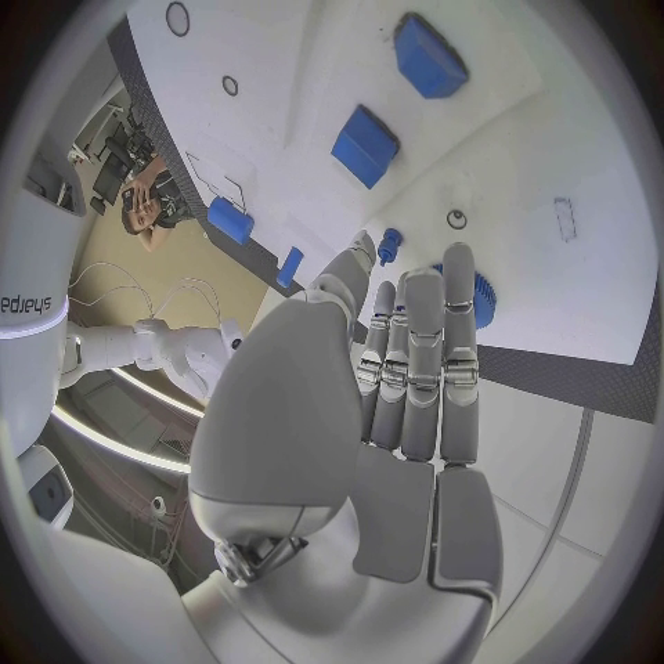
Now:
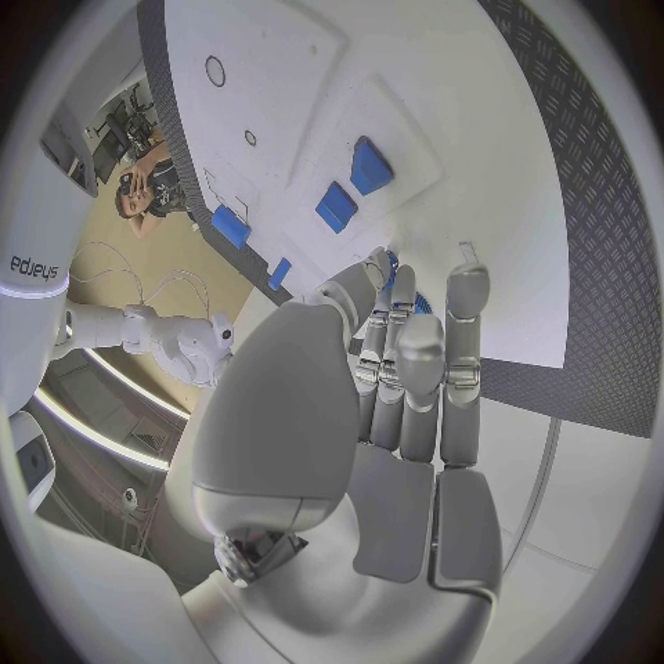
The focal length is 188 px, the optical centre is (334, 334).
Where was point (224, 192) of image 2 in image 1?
[215, 178]
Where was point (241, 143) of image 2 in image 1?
[220, 98]
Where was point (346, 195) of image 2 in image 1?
[380, 125]
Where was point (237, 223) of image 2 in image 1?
[235, 214]
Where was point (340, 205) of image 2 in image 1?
[373, 141]
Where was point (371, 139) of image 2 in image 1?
[423, 15]
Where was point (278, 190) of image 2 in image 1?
[276, 152]
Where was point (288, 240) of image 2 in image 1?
[296, 221]
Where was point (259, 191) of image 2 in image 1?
[253, 163]
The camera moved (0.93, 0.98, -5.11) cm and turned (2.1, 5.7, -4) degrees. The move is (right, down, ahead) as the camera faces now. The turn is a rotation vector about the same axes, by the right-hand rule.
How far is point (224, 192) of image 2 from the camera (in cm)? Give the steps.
In image 1: (215, 178)
Lens distortion: too large to triangulate
Estimated depth: about 17.8 cm
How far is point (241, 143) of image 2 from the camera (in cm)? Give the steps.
In image 1: (220, 98)
Lens distortion: too large to triangulate
Estimated depth: about 12.1 cm
